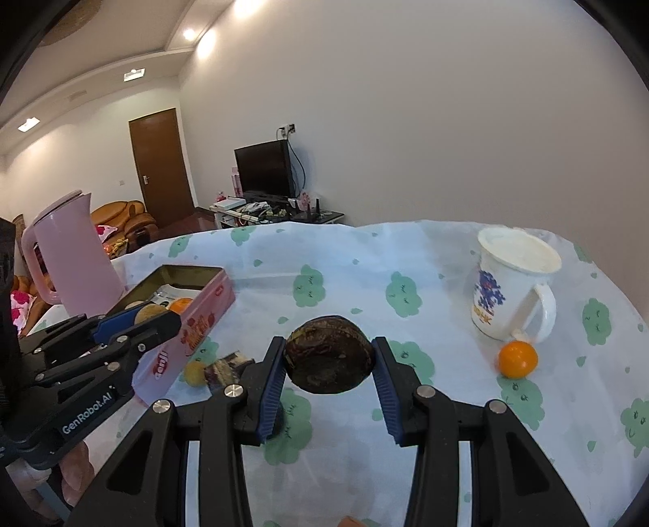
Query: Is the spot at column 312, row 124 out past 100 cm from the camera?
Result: Yep.
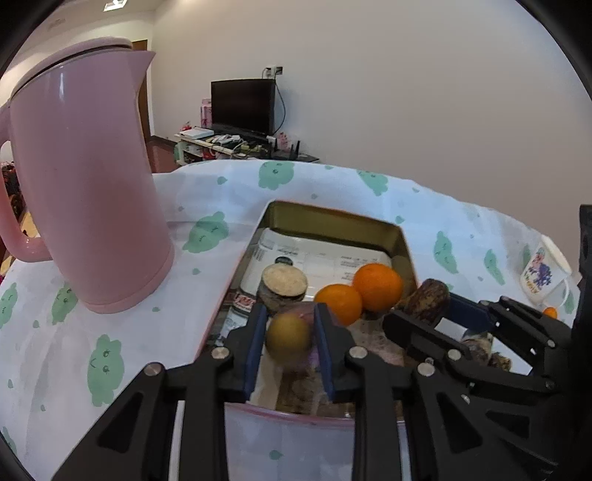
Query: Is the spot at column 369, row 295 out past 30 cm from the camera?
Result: Nope.
